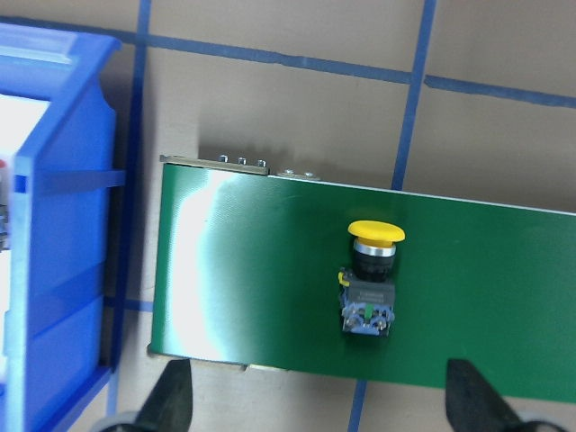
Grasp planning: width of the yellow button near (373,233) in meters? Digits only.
0.019

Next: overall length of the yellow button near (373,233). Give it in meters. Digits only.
0.038

